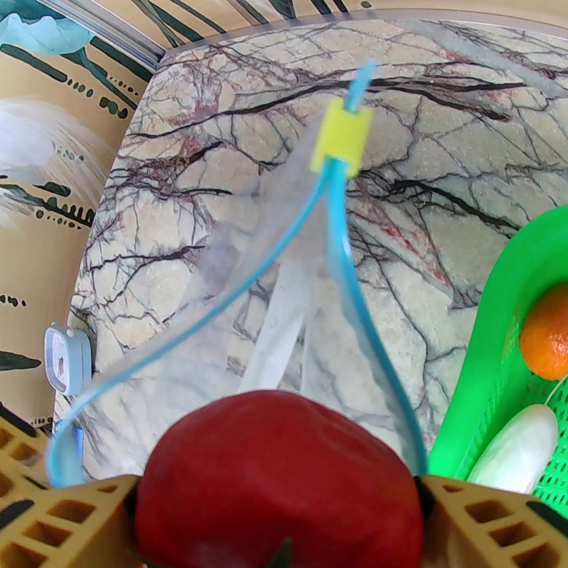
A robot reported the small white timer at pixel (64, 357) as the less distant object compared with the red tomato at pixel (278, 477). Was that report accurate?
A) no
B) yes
A

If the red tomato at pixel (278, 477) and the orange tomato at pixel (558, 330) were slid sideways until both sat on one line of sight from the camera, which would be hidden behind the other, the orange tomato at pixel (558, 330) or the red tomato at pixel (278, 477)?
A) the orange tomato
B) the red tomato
A

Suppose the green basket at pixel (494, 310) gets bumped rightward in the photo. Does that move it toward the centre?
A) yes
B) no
B

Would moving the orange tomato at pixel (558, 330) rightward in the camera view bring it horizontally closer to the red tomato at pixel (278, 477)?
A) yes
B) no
B

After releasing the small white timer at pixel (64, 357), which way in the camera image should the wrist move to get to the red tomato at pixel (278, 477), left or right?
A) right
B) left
A

